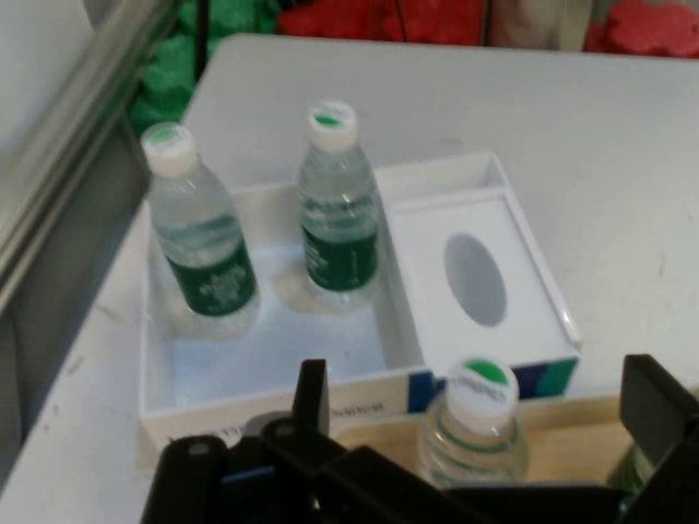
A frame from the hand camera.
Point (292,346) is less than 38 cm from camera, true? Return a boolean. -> False
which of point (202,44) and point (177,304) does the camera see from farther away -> Point (202,44)
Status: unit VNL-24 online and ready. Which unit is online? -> VNL-24
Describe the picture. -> Two clear water bottles with green labels stand in a white box on a pale table, with another bottle near the black gripper in front.
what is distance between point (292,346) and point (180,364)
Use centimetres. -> 9.1 cm
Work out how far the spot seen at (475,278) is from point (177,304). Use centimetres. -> 25.2 cm
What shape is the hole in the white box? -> The hole is oval.
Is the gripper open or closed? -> The gripper is open.
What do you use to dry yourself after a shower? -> A towel
